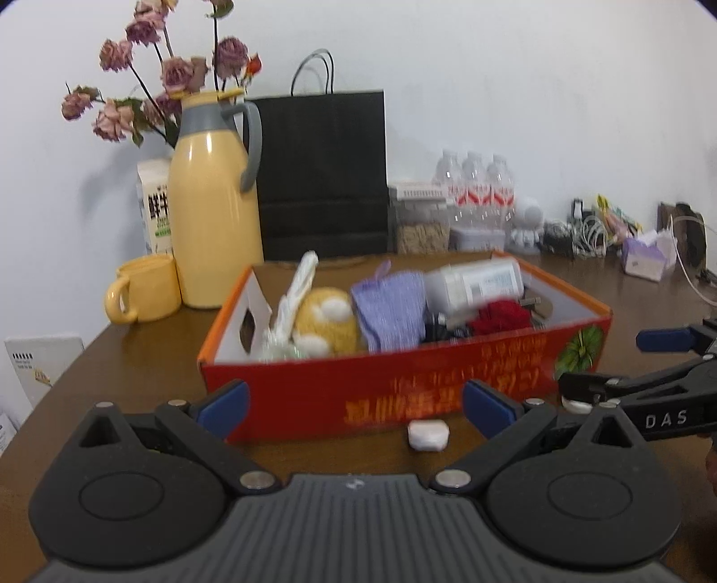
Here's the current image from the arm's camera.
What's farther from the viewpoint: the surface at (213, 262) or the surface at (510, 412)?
surface at (213, 262)
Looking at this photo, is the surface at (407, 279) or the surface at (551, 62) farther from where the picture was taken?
surface at (551, 62)
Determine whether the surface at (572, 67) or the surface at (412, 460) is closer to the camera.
surface at (412, 460)
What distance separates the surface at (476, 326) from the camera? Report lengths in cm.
27.2
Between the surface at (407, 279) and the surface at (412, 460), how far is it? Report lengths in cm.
13.8
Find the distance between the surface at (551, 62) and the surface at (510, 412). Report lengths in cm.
94.2
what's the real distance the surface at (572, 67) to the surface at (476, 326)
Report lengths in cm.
88.1
